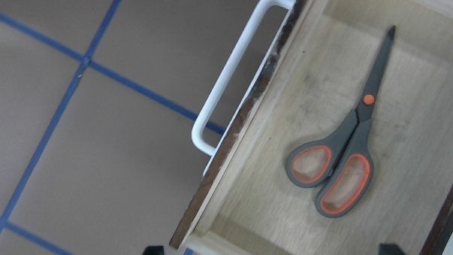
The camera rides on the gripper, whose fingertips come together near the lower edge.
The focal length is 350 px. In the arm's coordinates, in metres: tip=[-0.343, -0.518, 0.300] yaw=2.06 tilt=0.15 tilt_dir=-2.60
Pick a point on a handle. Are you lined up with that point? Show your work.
Handle: pixel (348, 184)
Where the gripper would land: (256, 192)
Offset right in the image ≈ 0.090 m
Offset up in the image ≈ 0.009 m
Image right, in the arm's axes = (cos(yaw), sin(yaw)) = (cos(2.06), sin(2.06)) = (-0.470, 0.883)
Image up, in the arm's axes = (-sin(yaw), cos(yaw)) = (-0.883, -0.470)
Move = offset right · image right + offset up · image up = 0.090 · (-0.470, 0.883) + 0.009 · (-0.883, -0.470) = (-0.050, 0.075) m
Target = tip + move = (-0.343, -0.518) + (-0.050, 0.075) = (-0.393, -0.443) m
Distance to move = √((-0.050)² + 0.075²) = 0.090 m
Lined up (within 0.02 m)? 0.090 ≥ 0.02, so no
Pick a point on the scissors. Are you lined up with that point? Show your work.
Scissors: pixel (338, 158)
Where the gripper would land: (256, 192)
Offset right in the image ≈ 0.081 m
Offset up in the image ≈ 0.034 m
Image right, in the arm's axes = (cos(yaw), sin(yaw)) = (cos(2.06), sin(2.06)) = (-0.470, 0.883)
Image up, in the arm's axes = (-sin(yaw), cos(yaw)) = (-0.883, -0.470)
Move = offset right · image right + offset up · image up = 0.081 · (-0.470, 0.883) + 0.034 · (-0.883, -0.470) = (-0.068, 0.056) m
Target = tip + move = (-0.343, -0.518) + (-0.068, 0.056) = (-0.411, -0.462) m
Distance to move = √((-0.068)² + 0.056²) = 0.088 m
Lined up (within 0.02 m)? 0.088 ≥ 0.02, so no
